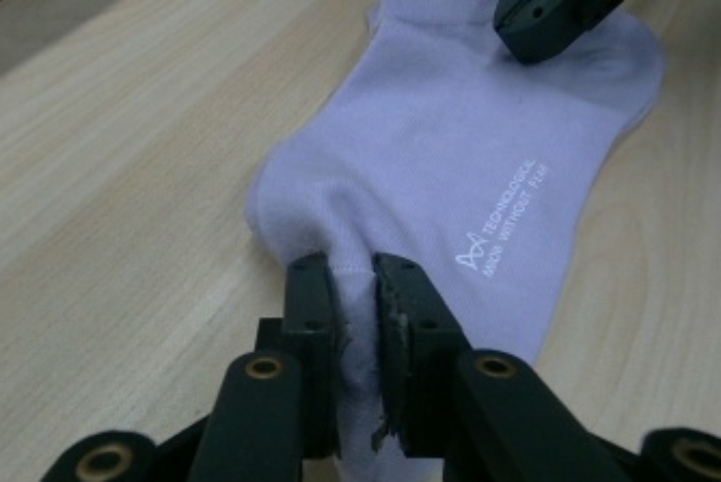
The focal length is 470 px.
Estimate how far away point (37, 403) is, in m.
0.10
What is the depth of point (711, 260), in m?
0.14
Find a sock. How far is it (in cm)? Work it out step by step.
Pixel: (434, 171)
Endpoints: (270, 155), (558, 288)
Size in pixels = sqrt((558 - 270)**2 + (288 - 155)**2) = 317 px
True size ~ 7.9 cm
Distance = focal length * true size / size in pixels = 470 * 7.9 / 317 = 11.7 cm
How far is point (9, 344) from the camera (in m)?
0.11
